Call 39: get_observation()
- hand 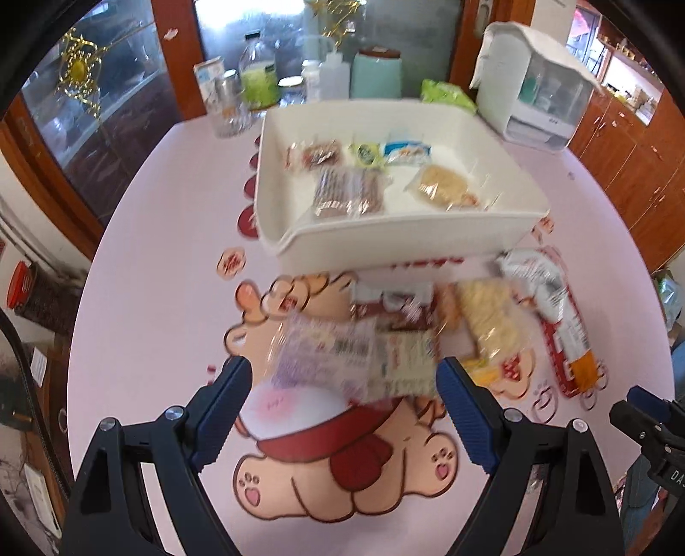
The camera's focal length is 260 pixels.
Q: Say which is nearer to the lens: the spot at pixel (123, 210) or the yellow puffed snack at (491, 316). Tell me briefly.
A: The yellow puffed snack at (491, 316) sits closer.
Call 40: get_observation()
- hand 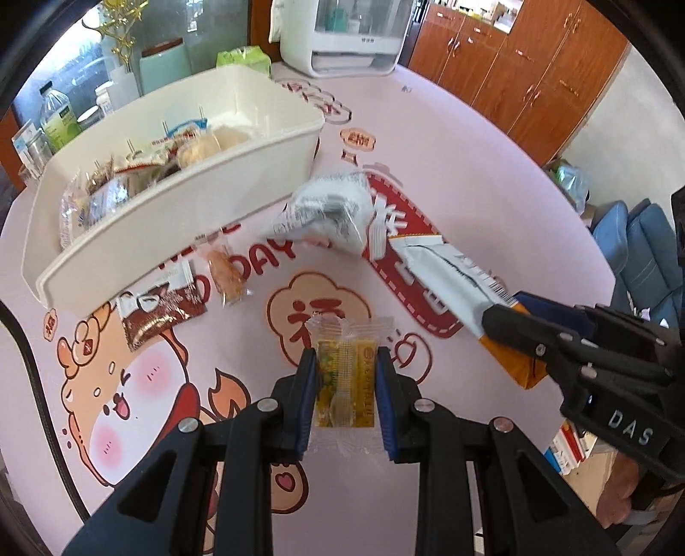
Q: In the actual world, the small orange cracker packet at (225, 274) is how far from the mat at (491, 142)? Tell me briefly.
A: My estimate is 55.3 centimeters.
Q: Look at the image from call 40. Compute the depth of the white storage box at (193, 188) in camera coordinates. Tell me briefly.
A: Close to 16.6 centimeters.
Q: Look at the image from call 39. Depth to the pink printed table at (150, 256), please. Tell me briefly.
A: I'd say 29.0 centimeters.
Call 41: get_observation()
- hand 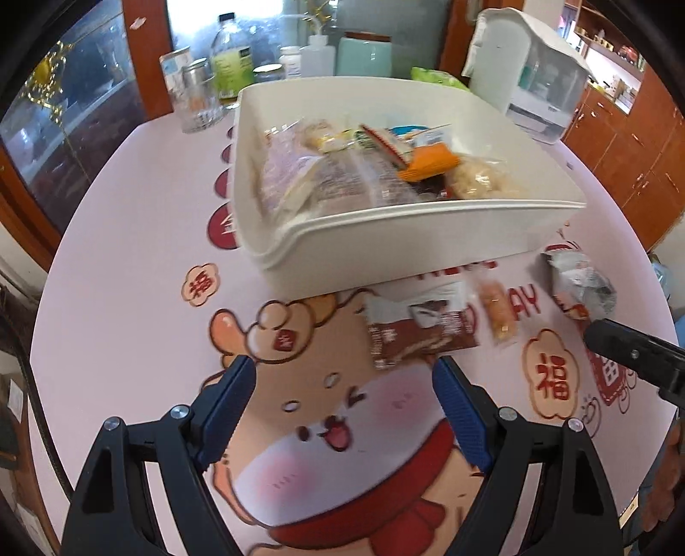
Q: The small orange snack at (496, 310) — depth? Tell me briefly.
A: I'd estimate 18.1 centimeters.
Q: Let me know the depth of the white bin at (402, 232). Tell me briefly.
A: 14.4 centimeters from the camera.
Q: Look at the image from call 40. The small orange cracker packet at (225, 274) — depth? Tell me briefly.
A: 19.7 centimeters from the camera.
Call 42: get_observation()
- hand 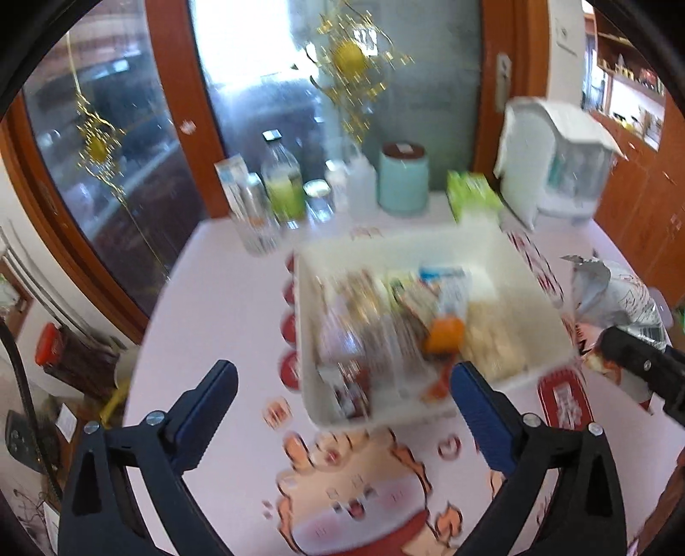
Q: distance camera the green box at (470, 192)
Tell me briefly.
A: 46.3 centimeters or so.
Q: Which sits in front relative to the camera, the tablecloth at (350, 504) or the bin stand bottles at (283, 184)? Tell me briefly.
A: The tablecloth is in front.
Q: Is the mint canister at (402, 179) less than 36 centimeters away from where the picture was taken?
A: no
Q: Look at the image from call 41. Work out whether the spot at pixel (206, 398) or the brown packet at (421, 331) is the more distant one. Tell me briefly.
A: The brown packet at (421, 331) is deeper.
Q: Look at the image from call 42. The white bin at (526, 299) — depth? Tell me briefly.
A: It's roughly 30.7 centimeters from the lens.
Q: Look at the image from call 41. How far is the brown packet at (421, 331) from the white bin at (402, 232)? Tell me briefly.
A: ~7.0 centimeters
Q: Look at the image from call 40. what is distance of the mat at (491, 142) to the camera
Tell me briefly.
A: Depth: 42.0 centimeters.
